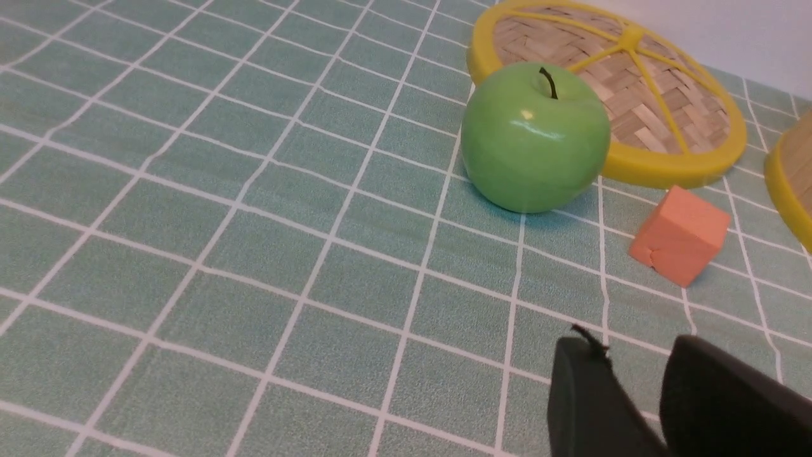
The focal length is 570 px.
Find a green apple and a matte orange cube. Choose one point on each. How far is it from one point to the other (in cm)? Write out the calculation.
Green apple: pixel (536, 127), depth ≈ 28.3 cm
Matte orange cube: pixel (677, 242), depth ≈ 30.9 cm
Gap in the image plane ≈ 9.9 cm
Depth gap = 30.9 − 28.3 = 2.6 cm
Total distance = √(gap in the image plane² + depth gap²) = √(9.9² + 2.6²) = 10.2 cm
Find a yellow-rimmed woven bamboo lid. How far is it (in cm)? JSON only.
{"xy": [672, 110], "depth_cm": 40.5}
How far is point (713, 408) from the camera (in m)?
0.10
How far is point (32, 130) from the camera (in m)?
0.28
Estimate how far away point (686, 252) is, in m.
0.31
